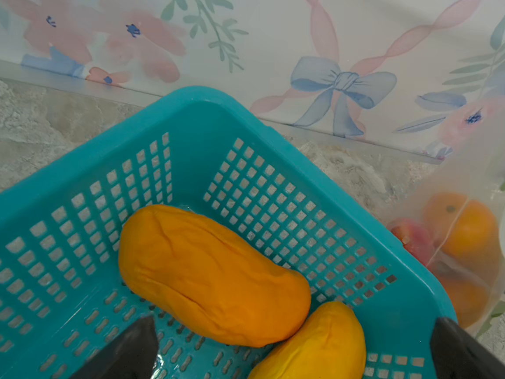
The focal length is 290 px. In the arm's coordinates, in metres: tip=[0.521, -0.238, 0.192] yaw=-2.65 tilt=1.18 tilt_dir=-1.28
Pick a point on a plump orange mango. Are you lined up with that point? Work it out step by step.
Plump orange mango: at (241, 301)
Spot straight below the gripper: (193, 373)
Gap right in the image ≈ 0.016 m
Gap up in the image ≈ 0.037 m
Image right, in the arm's axes = (cos(yaw), sin(yaw)) = (cos(-2.65), sin(-2.65)) = (-0.882, -0.472)
Image up, in the arm's axes = (-sin(yaw), cos(yaw)) = (0.472, -0.882)
Move = gap right · image right + gap up · image up = 0.016 · (-0.882, -0.472) + 0.037 · (0.472, -0.882) = (0.003, -0.040) m
Goal = tip + move = (0.521, -0.238) + (0.003, -0.040) = (0.524, -0.278) m
Distance to move = √(0.003² + (-0.040)²) = 0.040 m
Lined up (within 0.02 m)? 0.040 ≥ 0.02, so no
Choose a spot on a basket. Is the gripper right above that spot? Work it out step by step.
Basket: at (8, 299)
Spot straight below the gripper: (193, 373)
Gap right in the image ≈ -0.112 m
Gap up in the image ≈ 0.024 m
Image right, in the arm's axes = (cos(yaw), sin(yaw)) = (cos(-2.65), sin(-2.65)) = (-0.882, -0.472)
Image up, in the arm's axes = (-sin(yaw), cos(yaw)) = (0.472, -0.882)
Move = gap right · image right + gap up · image up = -0.112 · (-0.882, -0.472) + 0.024 · (0.472, -0.882) = (0.110, 0.032) m
Goal = tip + move = (0.521, -0.238) + (0.110, 0.032) = (0.631, -0.206) m
Distance to move = √(0.110² + 0.032²) = 0.115 m
Lined up (within 0.02 m)? 0.115 ≥ 0.02, so no
